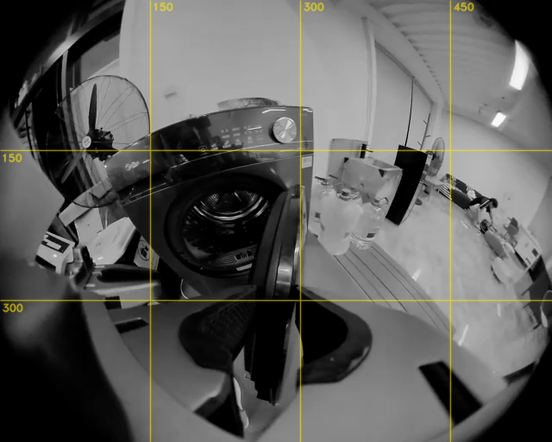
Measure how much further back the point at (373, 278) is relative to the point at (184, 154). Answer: About 23.3 inches
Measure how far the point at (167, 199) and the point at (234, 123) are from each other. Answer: About 9.9 inches
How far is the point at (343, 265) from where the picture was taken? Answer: About 36.9 inches
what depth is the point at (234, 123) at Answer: About 9.5 inches
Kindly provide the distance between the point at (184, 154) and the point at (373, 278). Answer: About 50.1 inches
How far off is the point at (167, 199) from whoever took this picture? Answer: About 11.0 inches
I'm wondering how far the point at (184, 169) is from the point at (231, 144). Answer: About 5.0 inches
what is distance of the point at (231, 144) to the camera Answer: About 10.4 inches
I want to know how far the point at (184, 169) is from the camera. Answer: About 10.1 inches
